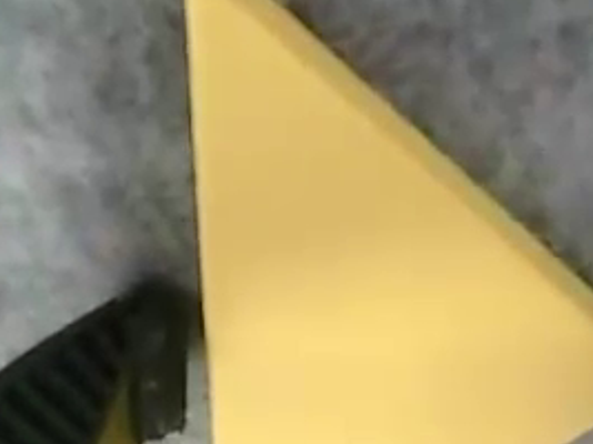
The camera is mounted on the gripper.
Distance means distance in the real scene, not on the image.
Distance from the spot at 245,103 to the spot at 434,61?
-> 1.9 cm
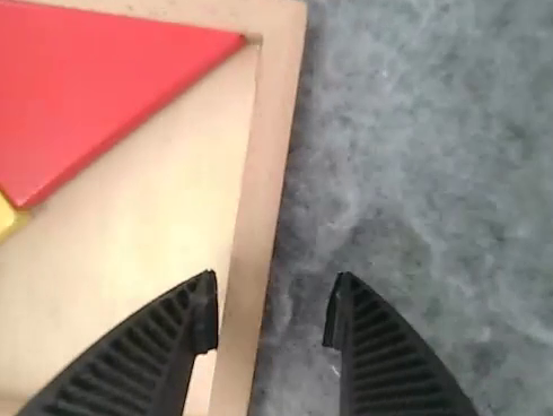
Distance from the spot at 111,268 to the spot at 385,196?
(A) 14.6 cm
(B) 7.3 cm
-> B
